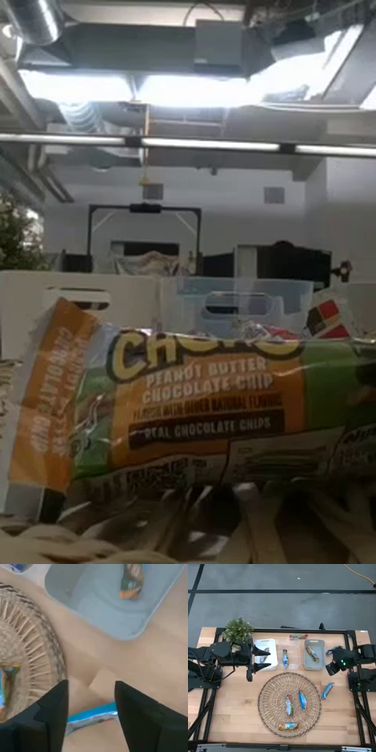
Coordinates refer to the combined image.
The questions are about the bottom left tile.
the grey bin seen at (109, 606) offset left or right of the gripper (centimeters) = right by 4
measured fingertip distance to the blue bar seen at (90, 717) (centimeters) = 16
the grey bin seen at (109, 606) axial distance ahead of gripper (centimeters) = 18
